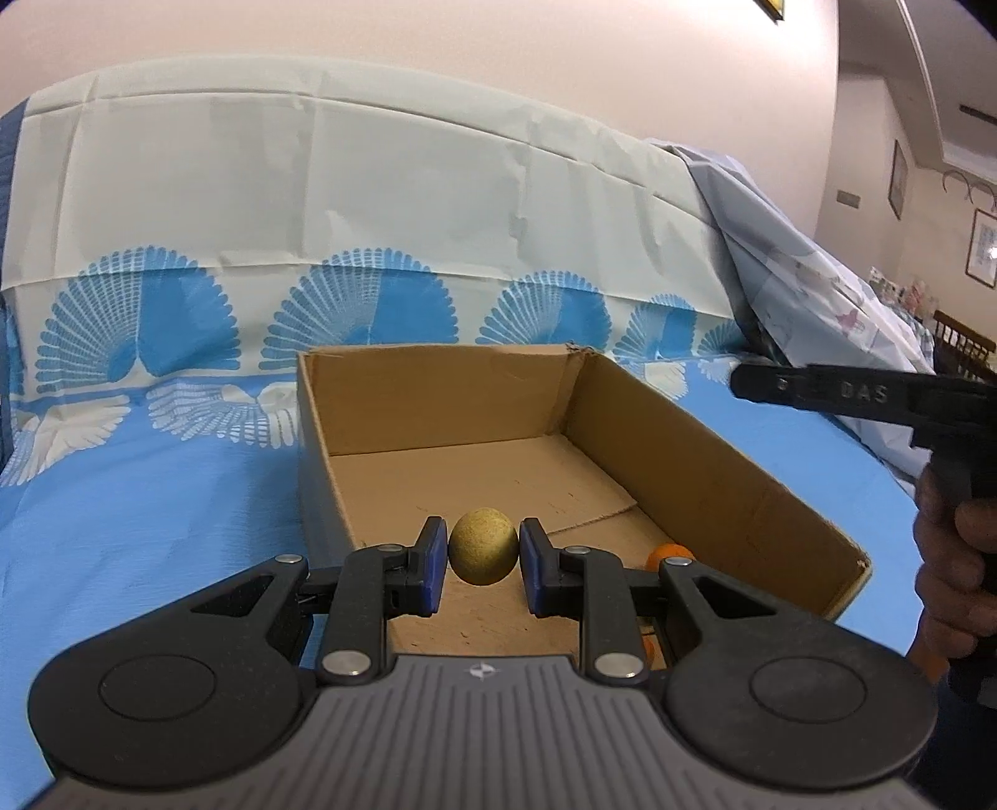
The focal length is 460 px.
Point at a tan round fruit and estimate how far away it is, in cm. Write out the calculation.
Pixel: (483, 546)
Opposite edges: (484, 508), (484, 586)
Size in pixels = 586 - 508 = 78 px
Actual size: about 2.4 cm
Distance = focal length * actual size / size in pixels = 460 * 2.4 / 78 = 14.2 cm
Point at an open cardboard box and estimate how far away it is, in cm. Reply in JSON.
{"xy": [716, 460], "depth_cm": 33.6}
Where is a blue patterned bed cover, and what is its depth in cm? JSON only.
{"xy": [155, 498], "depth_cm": 32.8}
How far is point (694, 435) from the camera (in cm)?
35.6
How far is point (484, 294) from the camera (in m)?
0.663
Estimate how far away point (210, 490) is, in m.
0.357
